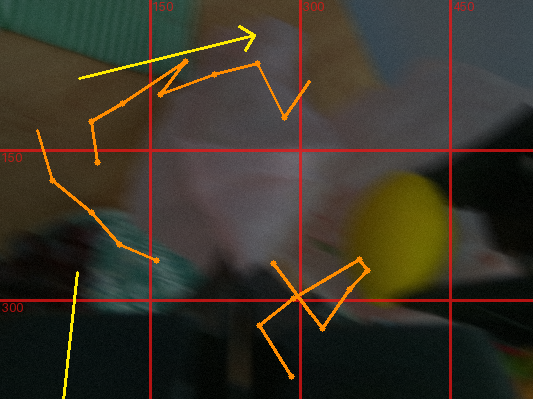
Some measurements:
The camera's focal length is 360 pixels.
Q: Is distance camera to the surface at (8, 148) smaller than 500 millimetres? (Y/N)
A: Y
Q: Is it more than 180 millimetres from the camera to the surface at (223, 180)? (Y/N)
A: N
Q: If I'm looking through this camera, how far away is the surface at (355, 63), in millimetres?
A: About 678 millimetres
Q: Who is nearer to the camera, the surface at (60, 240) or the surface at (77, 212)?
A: The surface at (60, 240)
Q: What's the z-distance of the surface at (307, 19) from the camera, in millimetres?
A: About 599 millimetres
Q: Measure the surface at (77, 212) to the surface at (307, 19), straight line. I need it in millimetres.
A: About 479 millimetres
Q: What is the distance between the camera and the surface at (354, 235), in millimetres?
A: About 243 millimetres
